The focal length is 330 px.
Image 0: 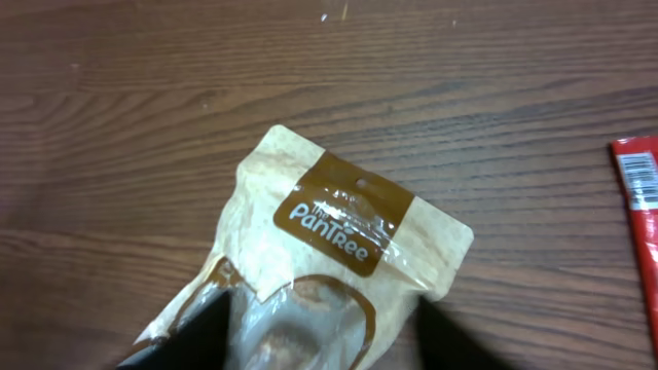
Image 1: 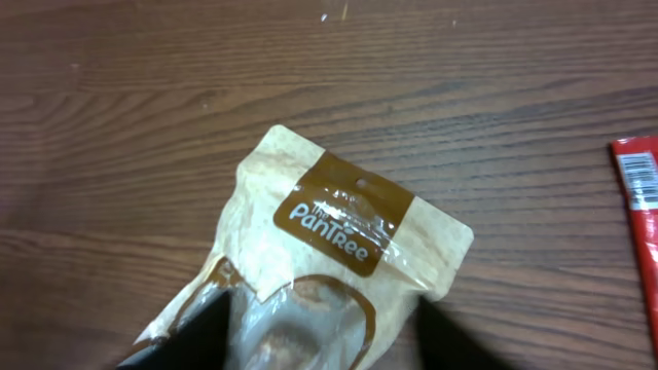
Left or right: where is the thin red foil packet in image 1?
right
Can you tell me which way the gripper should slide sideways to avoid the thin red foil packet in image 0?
left
